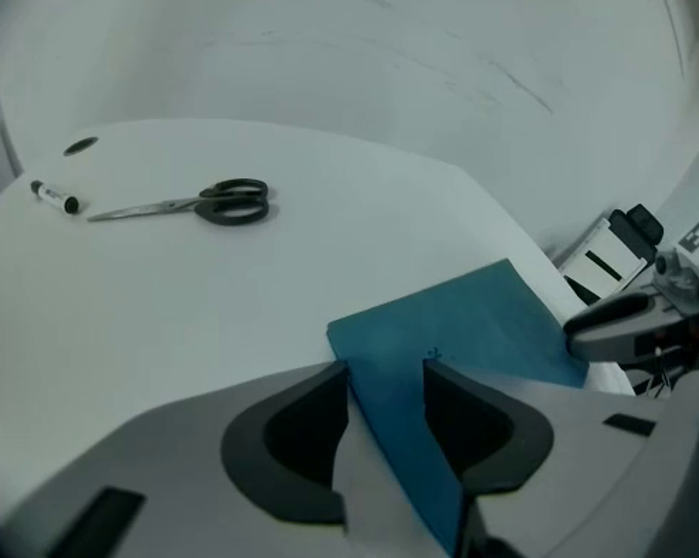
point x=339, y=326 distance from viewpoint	13 centimetres
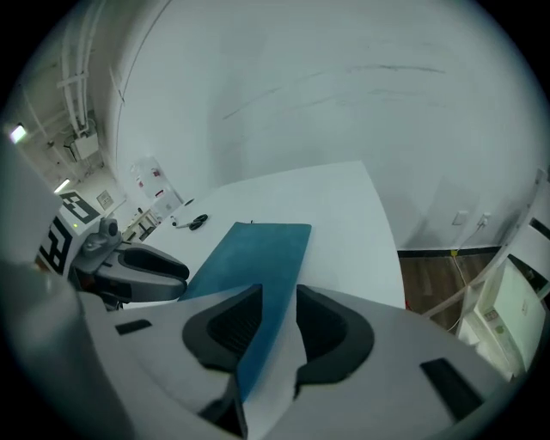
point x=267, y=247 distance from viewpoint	19 centimetres
